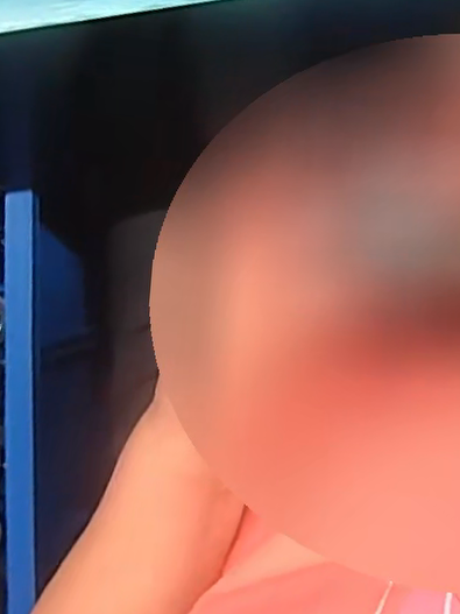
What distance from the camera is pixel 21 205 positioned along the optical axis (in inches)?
16.98

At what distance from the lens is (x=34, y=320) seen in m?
0.436

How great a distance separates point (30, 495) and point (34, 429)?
0.123 ft

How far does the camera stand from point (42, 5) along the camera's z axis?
0.959ft

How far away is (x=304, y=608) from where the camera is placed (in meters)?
0.243

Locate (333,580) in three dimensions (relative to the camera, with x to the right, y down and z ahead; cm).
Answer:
(3.3, 8.5, 25.0)

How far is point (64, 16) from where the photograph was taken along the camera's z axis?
11.35 inches

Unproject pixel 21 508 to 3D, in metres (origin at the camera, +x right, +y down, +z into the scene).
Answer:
(-0.118, 0.111, 0.444)

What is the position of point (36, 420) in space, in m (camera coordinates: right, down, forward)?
(-0.112, 0.062, 0.443)

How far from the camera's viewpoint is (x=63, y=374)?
0.465 metres

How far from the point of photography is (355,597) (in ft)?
0.787

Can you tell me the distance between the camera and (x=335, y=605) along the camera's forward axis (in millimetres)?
239

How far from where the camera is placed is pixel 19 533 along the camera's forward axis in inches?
17.46
